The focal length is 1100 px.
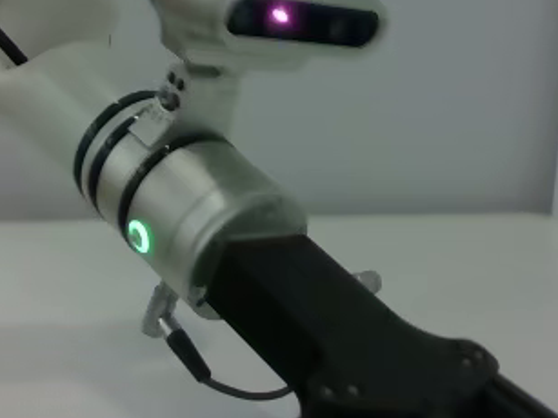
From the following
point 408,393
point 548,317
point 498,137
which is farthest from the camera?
point 498,137

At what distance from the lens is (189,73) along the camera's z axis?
41.2 centimetres

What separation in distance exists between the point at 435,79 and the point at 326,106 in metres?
0.086

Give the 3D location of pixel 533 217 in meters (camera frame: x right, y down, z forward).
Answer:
(0.198, 0.006, 0.862)

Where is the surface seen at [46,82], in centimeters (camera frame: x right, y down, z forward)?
(-9.5, -5.2, 44.7)

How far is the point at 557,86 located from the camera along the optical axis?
85.3 centimetres

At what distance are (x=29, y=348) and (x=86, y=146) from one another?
0.209 meters

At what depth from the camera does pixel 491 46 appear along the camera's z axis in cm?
83.3

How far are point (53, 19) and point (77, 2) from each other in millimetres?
12

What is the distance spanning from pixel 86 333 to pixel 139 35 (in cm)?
24.8

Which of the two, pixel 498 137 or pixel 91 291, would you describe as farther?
pixel 498 137

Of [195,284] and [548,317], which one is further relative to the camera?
[548,317]

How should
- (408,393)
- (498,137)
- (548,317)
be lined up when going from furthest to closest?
(498,137) → (548,317) → (408,393)

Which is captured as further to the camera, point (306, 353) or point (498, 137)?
point (498, 137)

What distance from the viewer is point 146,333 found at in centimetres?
63.2

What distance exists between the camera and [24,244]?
0.755m

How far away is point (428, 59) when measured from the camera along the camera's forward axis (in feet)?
2.713

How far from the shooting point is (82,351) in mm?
605

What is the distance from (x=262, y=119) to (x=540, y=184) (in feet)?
0.764

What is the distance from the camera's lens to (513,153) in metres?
0.867

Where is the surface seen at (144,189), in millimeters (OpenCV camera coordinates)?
(-51, -7, 415)

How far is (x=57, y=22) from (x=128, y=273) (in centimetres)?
28.4

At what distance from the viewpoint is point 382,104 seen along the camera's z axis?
0.834m
